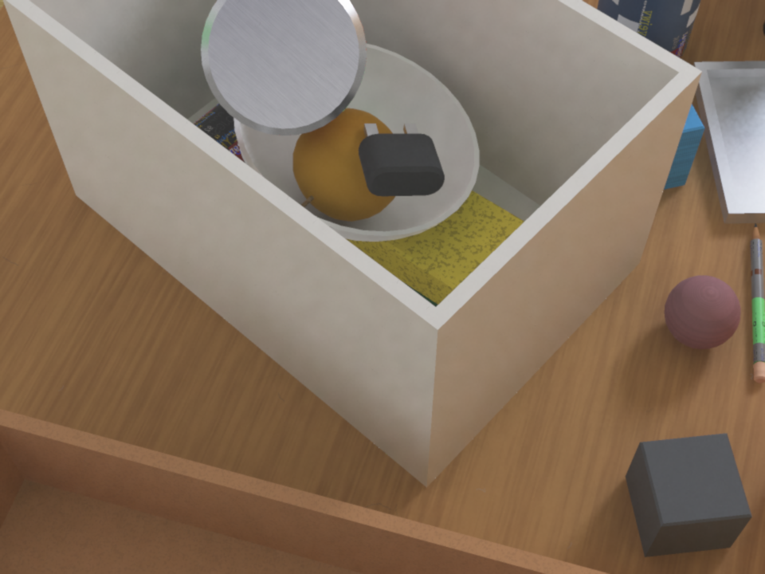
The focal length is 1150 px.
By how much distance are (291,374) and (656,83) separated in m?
0.261

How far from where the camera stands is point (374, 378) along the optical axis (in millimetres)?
582

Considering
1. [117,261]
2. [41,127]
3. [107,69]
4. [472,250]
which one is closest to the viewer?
[107,69]

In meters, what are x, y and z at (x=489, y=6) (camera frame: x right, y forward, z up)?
(0.059, 0.641, 0.155)

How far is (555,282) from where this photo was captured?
59.2 centimetres

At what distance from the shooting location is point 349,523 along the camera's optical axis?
0.549 meters

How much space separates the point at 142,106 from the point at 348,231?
0.128m

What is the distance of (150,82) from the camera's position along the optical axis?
0.722 m

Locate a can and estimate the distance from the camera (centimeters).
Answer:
(284, 61), 59.1 centimeters

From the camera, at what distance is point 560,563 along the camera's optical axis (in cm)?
53.4

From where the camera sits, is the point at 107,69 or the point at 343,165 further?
the point at 343,165

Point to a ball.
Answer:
(702, 312)

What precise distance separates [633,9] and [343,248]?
1.117ft

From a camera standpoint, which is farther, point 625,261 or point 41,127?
point 41,127

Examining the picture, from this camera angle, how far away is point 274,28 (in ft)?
1.927

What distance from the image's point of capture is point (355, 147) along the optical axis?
24.35 inches

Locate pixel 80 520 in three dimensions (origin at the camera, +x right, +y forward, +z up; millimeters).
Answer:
(-162, 622, -126)

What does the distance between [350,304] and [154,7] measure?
25.5cm

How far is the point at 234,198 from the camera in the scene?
556mm
